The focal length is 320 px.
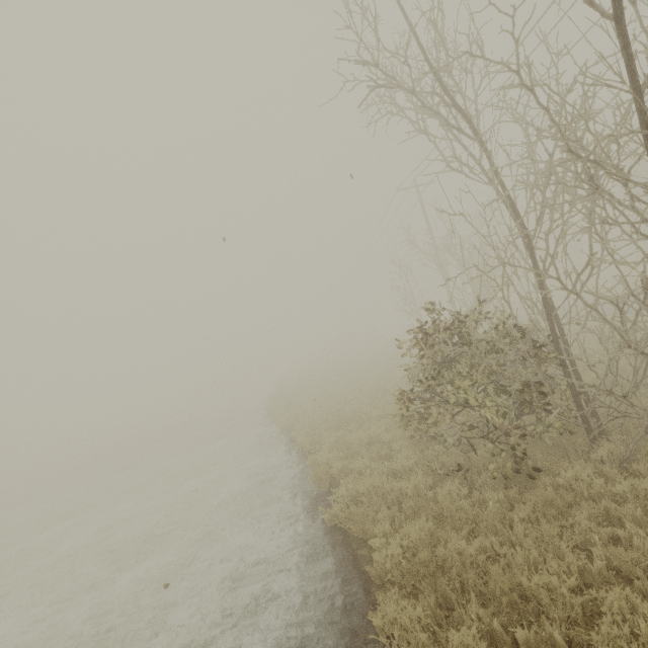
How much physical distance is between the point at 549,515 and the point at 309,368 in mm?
34670

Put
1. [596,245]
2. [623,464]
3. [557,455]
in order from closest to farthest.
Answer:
[623,464], [557,455], [596,245]

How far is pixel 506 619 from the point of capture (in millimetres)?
3643

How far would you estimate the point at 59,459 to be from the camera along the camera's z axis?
30.0 meters

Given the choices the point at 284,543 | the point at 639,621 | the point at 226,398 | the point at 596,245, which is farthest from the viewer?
the point at 596,245

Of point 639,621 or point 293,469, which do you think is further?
point 293,469

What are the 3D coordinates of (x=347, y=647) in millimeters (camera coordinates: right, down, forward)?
(309, 4204, 4211)

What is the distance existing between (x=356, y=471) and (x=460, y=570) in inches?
173

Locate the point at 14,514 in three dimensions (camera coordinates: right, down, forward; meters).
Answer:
(-15.29, 9.43, 16.02)

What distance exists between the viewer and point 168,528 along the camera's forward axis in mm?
9922

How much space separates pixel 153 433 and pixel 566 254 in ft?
102

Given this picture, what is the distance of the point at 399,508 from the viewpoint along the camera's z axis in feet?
22.1

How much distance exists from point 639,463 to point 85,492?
21270mm

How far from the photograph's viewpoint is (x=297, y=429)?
45.3 ft

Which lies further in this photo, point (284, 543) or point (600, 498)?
point (284, 543)

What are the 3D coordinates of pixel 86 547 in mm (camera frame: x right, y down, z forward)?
(-7580, 7127, 10344)

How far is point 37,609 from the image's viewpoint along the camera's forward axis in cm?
784

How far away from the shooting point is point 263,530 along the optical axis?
781cm

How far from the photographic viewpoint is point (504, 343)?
5.98m

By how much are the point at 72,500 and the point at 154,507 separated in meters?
7.21

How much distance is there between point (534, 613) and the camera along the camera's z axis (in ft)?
12.6

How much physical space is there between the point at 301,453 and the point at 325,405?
486 centimetres

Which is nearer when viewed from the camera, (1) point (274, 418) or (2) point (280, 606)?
(2) point (280, 606)
